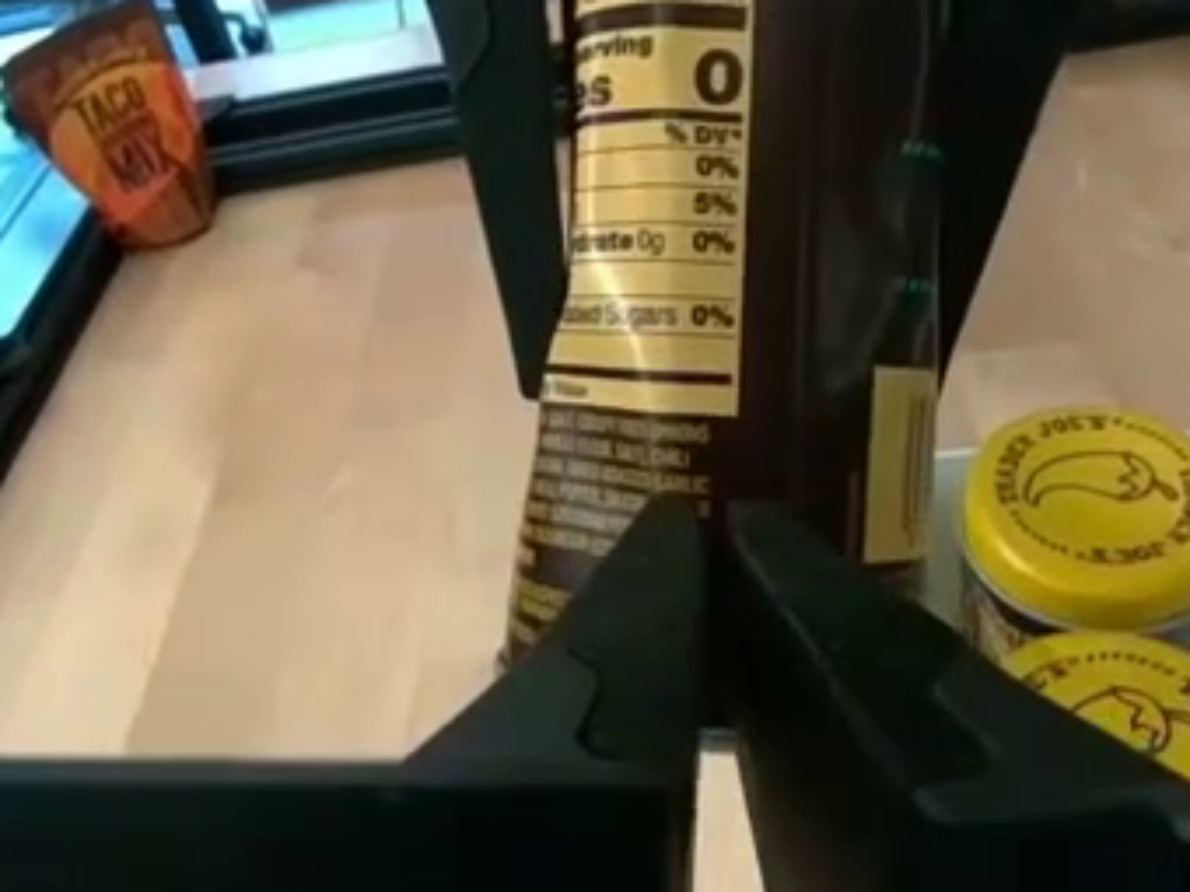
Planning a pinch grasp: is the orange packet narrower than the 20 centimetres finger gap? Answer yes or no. yes
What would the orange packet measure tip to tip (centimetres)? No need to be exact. approx. 11 centimetres
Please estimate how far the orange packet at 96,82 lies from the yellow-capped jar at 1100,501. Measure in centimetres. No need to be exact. approx. 48 centimetres
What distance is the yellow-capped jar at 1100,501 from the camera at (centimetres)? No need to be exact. approx. 21 centimetres
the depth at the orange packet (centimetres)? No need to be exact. approx. 53 centimetres
